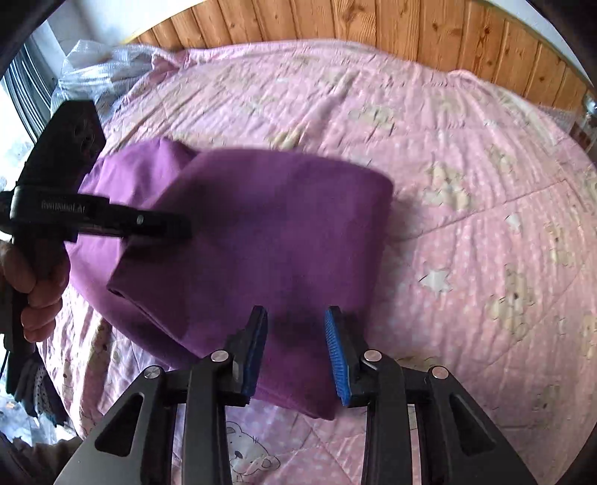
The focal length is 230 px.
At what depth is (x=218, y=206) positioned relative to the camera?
0.203m

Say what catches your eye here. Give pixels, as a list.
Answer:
- purple fleece garment (261, 231)
- pink teddy-bear bedspread (466, 194)
